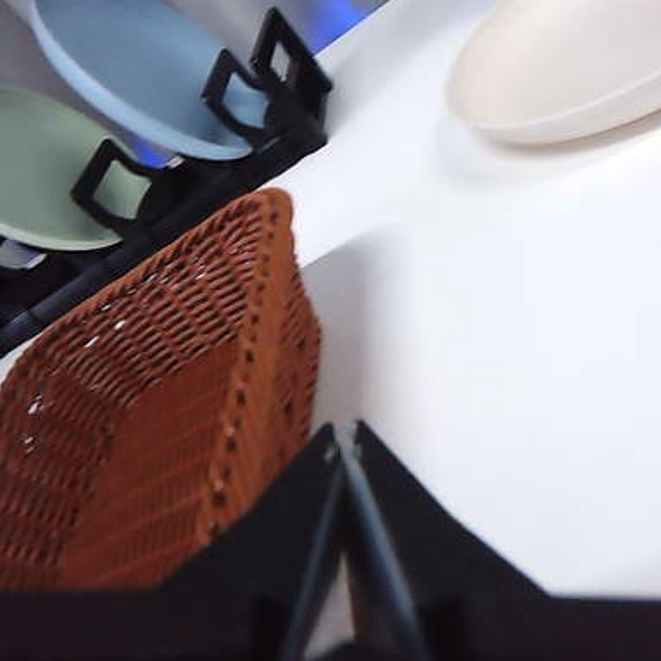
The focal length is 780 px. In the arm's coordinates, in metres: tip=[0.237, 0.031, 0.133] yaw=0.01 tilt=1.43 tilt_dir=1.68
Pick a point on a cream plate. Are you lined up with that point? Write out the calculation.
Cream plate: pixel (649, 11)
Where the gripper would land if lowered straight down: below the image
Gap right in the image ≈ 0.129 m
Gap up in the image ≈ 0.322 m
Image right, in the arm's axes = (cos(yaw), sin(yaw)) = (cos(0.01), sin(0.01)) = (1.000, 0.010)
Image up, in the arm's axes = (-sin(yaw), cos(yaw)) = (-0.010, 1.000)
Move = gap right × image right + gap up × image up = 0.129 × (1.000, 0.010) + 0.322 × (-0.010, 1.000) = (0.126, 0.323) m
Goal = tip + move = (0.237, 0.031) + (0.126, 0.323) = (0.363, 0.354) m
Distance to move = √(0.126² + 0.323²) = 0.347 m
Lined up (within 0.02 m)? 0.347 ≥ 0.02, so no
